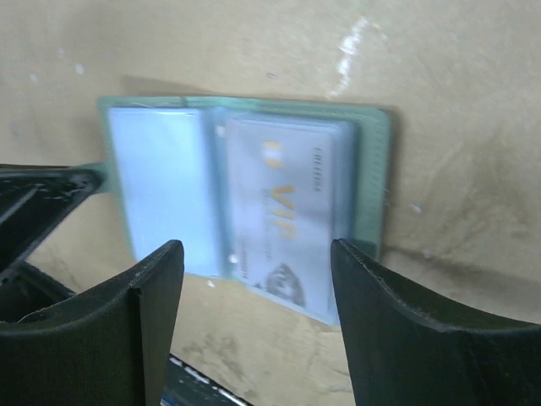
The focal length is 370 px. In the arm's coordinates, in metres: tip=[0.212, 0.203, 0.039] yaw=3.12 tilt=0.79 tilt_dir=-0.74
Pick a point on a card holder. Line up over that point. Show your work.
Card holder: pixel (175, 156)
Spot straight below the gripper: (281, 230)
Offset right in the picture ≈ -0.062 m
Offset up in the picture ≈ 0.024 m
Picture right, in the arm's axes = (cos(yaw), sin(yaw)) = (cos(3.12), sin(3.12)) = (-1.000, 0.022)
Picture up, in the arm's axes = (-sin(yaw), cos(yaw)) = (-0.022, -1.000)
Move = offset right · picture right + offset up · picture up = -0.062 · (-1.000, 0.022) + 0.024 · (-0.022, -1.000) = (0.061, -0.025) m
Target = tip + move = (0.212, 0.203) + (0.061, -0.025) = (0.273, 0.178) m
Length of the move = √(0.061² + (-0.025)²) = 0.066 m
Lined up already (within 0.02 m)? 0.066 ≥ 0.02, so no
